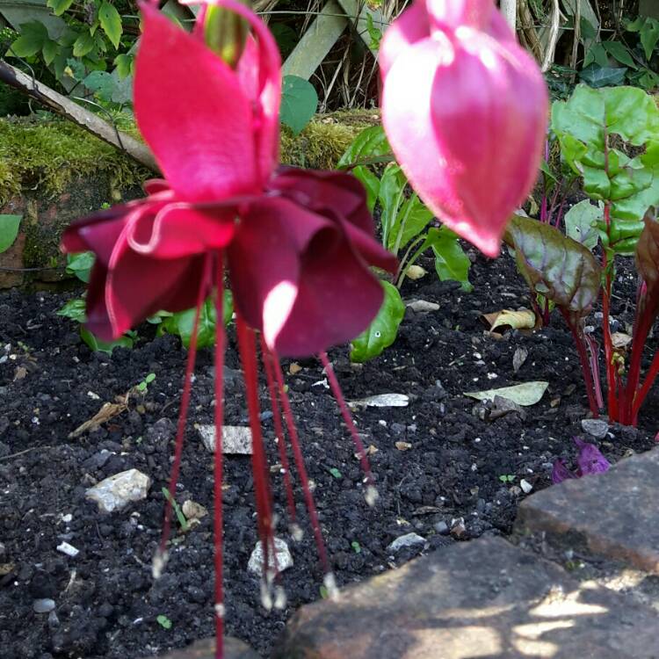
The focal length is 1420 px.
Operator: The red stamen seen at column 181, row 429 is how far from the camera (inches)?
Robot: 7.9 inches.
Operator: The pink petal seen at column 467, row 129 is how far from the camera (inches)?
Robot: 6.9 inches.
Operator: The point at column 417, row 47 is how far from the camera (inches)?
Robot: 7.0 inches.
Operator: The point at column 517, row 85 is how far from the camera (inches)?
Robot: 6.9 inches.
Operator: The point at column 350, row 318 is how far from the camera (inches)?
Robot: 7.3 inches.
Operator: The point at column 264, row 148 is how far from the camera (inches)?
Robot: 7.3 inches.
